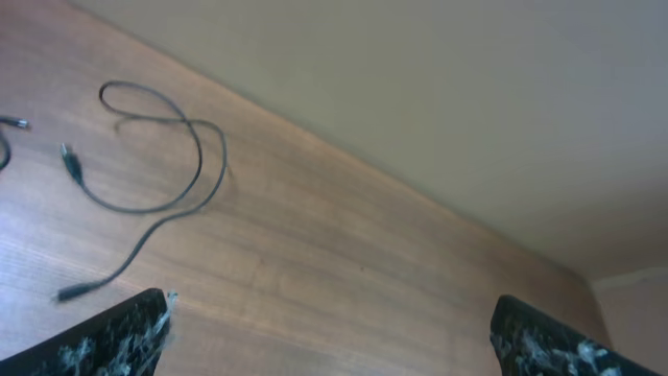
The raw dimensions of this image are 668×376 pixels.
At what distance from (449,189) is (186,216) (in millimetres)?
546

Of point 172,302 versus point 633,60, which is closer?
point 172,302

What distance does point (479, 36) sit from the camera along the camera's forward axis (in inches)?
19.22

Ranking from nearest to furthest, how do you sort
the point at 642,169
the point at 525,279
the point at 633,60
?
the point at 633,60 → the point at 642,169 → the point at 525,279

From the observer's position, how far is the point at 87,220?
0.398 m

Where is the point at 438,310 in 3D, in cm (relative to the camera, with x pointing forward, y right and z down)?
(61.3, 18.9, 22.0)

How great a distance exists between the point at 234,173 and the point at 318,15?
0.892 ft

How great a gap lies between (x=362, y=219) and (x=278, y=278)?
0.205 m

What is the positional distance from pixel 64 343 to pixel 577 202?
2.893 ft

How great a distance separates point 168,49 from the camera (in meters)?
0.577

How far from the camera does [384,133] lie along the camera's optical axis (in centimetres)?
65.6

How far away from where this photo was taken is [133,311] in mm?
78

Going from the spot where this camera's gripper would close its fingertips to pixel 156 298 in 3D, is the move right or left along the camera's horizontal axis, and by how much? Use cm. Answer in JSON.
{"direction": "left", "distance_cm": 4.6}

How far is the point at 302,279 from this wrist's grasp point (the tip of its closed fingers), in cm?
42.4

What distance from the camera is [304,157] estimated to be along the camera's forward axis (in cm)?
62.8

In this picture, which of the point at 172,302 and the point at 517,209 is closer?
the point at 172,302

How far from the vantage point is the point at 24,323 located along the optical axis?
329mm

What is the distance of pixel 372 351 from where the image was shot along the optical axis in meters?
0.505

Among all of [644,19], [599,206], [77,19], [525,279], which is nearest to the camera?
[644,19]

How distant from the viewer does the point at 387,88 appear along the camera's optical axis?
1.899 ft

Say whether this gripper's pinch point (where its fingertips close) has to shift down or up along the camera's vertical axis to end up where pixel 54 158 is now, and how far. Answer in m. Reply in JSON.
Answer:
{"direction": "up", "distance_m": 0.072}

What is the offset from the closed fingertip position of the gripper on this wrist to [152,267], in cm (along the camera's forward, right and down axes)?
(31.4, -22.0, 6.2)

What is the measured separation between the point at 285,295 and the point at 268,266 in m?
0.046

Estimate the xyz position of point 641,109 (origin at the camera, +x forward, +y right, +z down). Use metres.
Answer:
(0.539, 0.494, -0.129)

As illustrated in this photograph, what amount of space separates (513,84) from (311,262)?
0.428 m

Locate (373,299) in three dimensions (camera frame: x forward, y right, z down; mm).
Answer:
(550, 63, 179)

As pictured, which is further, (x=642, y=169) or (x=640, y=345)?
(x=640, y=345)
